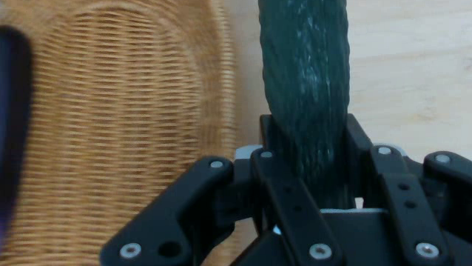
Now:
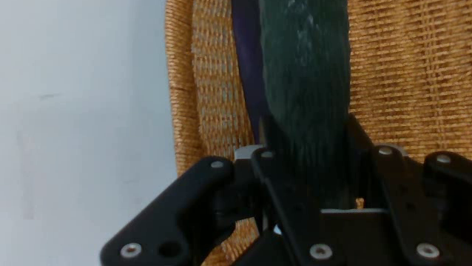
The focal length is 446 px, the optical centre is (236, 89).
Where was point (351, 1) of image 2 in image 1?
[84, 85]
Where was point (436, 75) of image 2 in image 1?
[131, 166]
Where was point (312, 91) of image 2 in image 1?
moved
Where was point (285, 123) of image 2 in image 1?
moved
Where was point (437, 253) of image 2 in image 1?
on the gripper
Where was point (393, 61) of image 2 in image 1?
[103, 146]
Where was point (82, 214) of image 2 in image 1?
out of view
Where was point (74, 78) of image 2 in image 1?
out of view
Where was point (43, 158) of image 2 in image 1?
out of view
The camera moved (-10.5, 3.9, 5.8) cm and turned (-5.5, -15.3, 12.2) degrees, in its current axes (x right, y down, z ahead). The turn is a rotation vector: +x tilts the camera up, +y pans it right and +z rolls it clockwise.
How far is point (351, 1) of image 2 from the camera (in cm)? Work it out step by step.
In image 1: (84, 85)
Lens distortion: small
With the camera's turn undone = (84, 85) rotated by (5.5, 15.3, -12.2) degrees = (206, 62)
Parallax in x = 206 - 351 = -145 px
Pixels from centre = 206 - 236 = -30 px
Depth = (focal length * move right - pixels from centre * move ahead) / parallax = (446 * (-10.5) - (-30) * 5.8) / (-145) = (-4683 - (-174)) / (-145) = -4509 / (-145) = 31.1 cm
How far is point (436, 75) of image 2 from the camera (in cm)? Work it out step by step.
In image 1: (131, 166)
Lens distortion: small
With the camera's turn undone = (131, 166) rotated by (5.5, 15.3, -12.2) degrees = (265, 129)
Parallax in x = 265 - 436 = -171 px
Pixels from centre = 265 - 236 = 29 px
Depth = (focal length * move right - pixels from centre * move ahead) / parallax = (446 * (-10.5) - 29 * 5.8) / (-171) = (-4683 - 168.2) / (-171) = -4851.2 / (-171) = 28.4 cm
